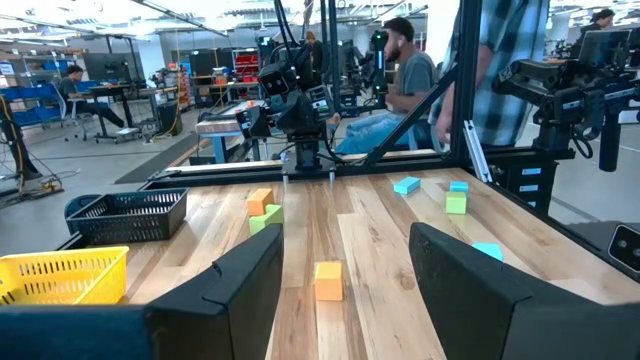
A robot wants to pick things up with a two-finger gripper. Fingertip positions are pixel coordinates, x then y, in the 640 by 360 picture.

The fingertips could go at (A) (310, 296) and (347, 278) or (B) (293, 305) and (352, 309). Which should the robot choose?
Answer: A

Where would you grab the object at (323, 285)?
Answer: [[308, 286], [352, 288]]

